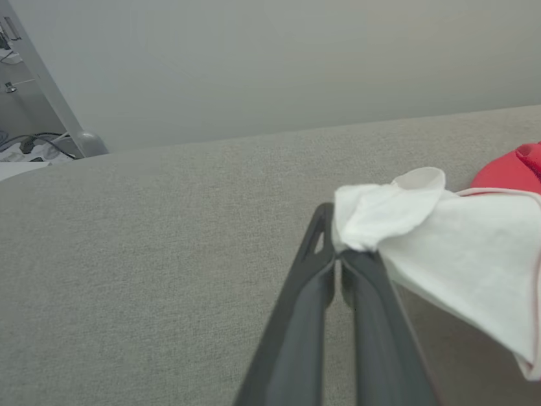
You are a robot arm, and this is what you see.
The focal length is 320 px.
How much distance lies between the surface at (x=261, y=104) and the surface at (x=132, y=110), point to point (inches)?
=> about 9.3 in
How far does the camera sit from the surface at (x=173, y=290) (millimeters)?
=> about 269 mm
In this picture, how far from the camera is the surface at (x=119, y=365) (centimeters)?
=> about 23.8 cm
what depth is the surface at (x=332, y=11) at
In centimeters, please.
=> about 49.8 cm
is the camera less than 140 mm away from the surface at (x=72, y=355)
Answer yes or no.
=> no
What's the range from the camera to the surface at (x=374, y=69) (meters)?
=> about 0.573 m
